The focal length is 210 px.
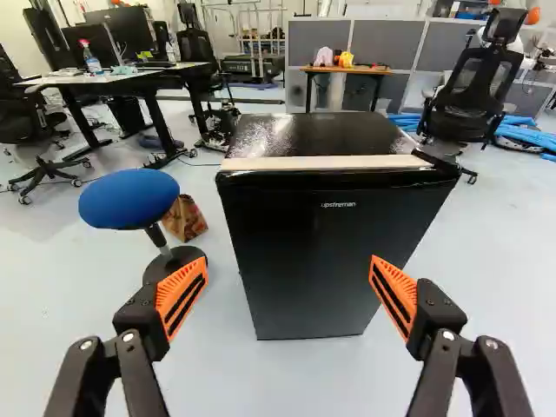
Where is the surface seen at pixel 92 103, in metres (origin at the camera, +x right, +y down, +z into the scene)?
(-3.785, -2.219, 3.922)

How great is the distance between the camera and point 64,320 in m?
0.916

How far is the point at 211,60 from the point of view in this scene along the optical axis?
7.217ft

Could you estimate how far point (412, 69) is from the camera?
252.2cm

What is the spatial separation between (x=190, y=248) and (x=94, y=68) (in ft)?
5.225

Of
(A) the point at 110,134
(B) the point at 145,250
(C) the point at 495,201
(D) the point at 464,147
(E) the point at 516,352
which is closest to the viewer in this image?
(E) the point at 516,352

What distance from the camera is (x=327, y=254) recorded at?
0.508 meters

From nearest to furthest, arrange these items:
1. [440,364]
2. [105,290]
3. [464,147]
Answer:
[440,364] → [105,290] → [464,147]

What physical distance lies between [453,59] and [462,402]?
10.973ft

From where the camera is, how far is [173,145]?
201.7 cm

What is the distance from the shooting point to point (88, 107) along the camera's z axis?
3745 mm

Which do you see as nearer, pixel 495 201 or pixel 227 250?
pixel 227 250

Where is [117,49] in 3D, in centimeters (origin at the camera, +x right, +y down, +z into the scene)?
(-132.2, -131.8, 156.2)

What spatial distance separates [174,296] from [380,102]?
3254 millimetres

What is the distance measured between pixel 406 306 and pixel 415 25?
11.005 feet

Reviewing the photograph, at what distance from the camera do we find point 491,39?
117.6cm

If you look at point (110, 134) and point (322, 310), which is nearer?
point (322, 310)

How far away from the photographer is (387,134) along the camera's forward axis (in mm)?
521

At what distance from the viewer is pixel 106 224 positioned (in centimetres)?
63.3

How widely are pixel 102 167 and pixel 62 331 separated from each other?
1.764 meters

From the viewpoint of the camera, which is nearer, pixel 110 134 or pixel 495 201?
pixel 495 201

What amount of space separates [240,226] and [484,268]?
4.523 ft

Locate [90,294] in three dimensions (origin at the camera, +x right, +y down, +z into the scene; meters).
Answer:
(-0.981, 0.382, 1.016)
